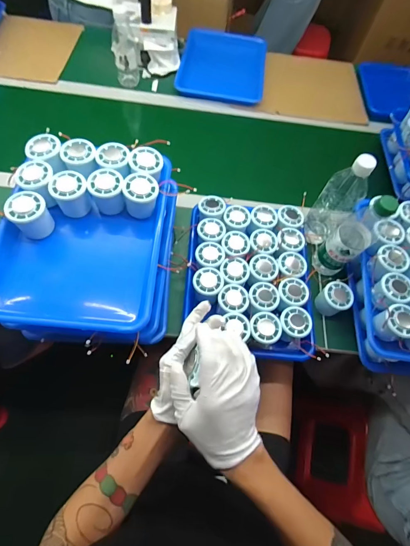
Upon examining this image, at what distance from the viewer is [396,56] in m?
1.625

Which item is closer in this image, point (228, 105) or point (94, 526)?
point (94, 526)

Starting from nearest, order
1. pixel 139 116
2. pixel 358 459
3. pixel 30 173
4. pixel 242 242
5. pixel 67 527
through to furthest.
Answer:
pixel 67 527 → pixel 30 173 → pixel 242 242 → pixel 358 459 → pixel 139 116

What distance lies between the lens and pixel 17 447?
1.197 meters

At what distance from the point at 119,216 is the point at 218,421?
383mm

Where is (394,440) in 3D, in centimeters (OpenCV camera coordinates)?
(44.2, 38.9, 71.4)

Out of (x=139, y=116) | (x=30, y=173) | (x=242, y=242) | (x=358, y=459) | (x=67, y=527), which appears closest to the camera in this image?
(x=67, y=527)

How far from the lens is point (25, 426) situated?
47.97 inches

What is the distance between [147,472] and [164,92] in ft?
3.054

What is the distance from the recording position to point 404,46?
1.579 m

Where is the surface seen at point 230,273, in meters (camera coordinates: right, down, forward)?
(0.049, 0.001, 0.586)

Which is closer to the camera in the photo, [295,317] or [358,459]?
[295,317]

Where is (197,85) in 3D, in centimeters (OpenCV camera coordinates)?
(-2.1, -53.9, 88.0)

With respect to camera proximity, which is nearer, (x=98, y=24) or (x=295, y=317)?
(x=295, y=317)

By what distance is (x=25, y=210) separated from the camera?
0.468m

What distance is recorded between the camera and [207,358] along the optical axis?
1.085 feet

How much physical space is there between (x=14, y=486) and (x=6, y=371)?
439mm

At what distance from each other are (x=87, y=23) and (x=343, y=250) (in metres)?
1.098

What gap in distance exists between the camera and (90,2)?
970 millimetres

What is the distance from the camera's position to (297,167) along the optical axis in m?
0.825

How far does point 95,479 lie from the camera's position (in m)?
0.371

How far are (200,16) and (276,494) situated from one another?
1707mm

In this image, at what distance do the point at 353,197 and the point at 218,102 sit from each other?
533 mm
